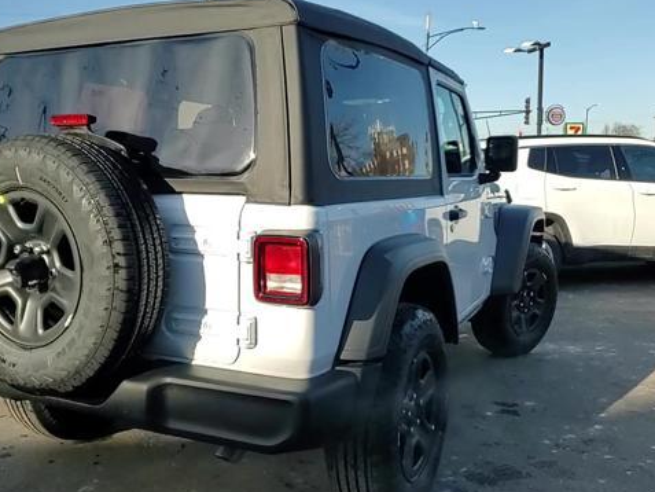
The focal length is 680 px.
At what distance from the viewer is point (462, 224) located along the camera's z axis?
3672 millimetres

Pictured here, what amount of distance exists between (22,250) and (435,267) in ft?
5.66

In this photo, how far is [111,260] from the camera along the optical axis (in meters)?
2.10

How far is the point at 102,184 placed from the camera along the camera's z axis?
6.95ft

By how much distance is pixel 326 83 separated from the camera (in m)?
2.45

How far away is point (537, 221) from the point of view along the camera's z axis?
5.07 m

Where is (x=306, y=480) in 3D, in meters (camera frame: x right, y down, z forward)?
(-0.10, 1.06, 3.13)

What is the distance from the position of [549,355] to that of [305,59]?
3.70 m

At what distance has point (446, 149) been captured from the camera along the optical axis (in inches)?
144

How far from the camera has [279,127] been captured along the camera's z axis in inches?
89.6

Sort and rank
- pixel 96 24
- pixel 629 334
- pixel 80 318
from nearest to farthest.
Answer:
pixel 80 318 → pixel 96 24 → pixel 629 334

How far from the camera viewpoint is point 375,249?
8.33ft

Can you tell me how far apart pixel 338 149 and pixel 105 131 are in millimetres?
922

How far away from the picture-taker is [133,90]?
257 centimetres

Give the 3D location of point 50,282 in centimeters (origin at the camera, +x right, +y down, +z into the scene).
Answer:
(-94, 12, 225)

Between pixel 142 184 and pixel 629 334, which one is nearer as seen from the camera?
pixel 142 184

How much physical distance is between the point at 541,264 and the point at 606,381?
96cm

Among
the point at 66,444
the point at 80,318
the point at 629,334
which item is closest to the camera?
the point at 80,318

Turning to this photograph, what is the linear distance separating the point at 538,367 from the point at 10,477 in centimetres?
349

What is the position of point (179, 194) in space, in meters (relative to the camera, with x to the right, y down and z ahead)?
(-0.53, -0.18, 2.39)

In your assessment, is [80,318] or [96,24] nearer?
[80,318]

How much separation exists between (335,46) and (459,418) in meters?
2.33

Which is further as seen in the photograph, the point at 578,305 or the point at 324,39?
the point at 578,305
